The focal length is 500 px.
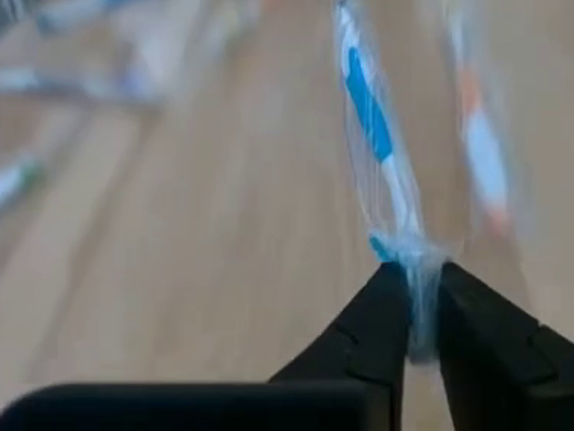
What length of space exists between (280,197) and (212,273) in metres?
0.05

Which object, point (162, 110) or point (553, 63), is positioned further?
point (162, 110)

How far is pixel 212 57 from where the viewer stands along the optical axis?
0.36 m

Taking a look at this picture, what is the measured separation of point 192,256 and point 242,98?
0.12 metres

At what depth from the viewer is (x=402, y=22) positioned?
1.037ft

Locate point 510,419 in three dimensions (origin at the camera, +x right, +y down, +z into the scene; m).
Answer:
(0.028, 0.026, 0.059)

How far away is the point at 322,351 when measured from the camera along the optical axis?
0.220 feet

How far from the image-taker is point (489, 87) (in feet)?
0.79

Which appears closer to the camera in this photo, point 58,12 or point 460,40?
point 460,40

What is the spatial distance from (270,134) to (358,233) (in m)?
0.09

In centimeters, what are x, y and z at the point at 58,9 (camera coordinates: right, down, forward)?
(-22.5, -20.6, 52.8)

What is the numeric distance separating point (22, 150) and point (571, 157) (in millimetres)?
326

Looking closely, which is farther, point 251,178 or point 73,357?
point 251,178

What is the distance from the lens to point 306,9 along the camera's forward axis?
372 millimetres

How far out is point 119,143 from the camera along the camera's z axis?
12.37 inches

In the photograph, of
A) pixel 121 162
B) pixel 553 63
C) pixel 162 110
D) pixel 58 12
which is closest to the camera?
pixel 553 63

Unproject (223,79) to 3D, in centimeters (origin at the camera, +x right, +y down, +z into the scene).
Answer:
(-4.1, -8.9, 33.4)

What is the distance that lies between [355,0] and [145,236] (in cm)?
23.5

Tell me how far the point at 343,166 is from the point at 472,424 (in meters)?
0.17

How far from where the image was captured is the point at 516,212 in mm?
184

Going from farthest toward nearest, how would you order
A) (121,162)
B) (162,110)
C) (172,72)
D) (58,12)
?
1. (58,12)
2. (172,72)
3. (162,110)
4. (121,162)

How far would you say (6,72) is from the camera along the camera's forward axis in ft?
1.48

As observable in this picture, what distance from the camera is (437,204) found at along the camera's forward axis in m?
0.20
